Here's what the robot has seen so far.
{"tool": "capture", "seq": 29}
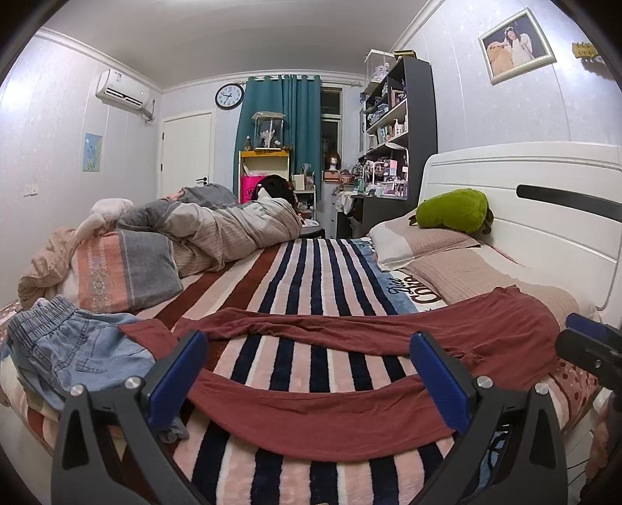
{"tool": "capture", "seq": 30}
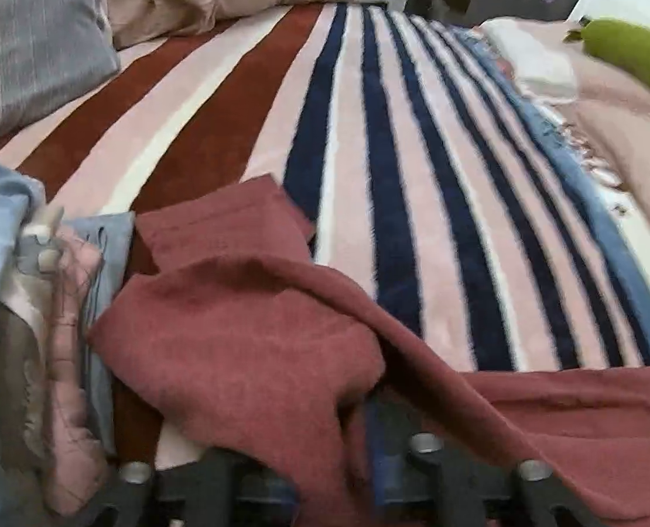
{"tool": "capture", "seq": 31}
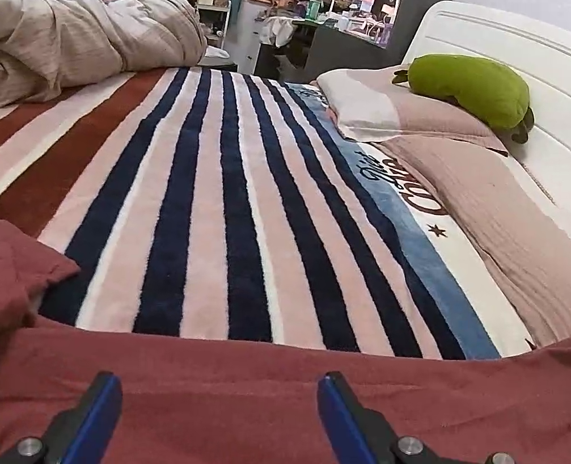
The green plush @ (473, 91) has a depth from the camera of 76.5 centimeters.
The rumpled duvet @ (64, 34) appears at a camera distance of 50.1 centimeters.
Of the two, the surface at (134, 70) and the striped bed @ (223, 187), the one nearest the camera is the striped bed @ (223, 187).
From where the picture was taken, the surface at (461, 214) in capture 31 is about 55.3 centimeters away.
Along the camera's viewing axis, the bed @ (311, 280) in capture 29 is 83.9 centimeters out.
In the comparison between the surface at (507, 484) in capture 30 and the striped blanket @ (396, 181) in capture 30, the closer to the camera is the surface at (507, 484) in capture 30.
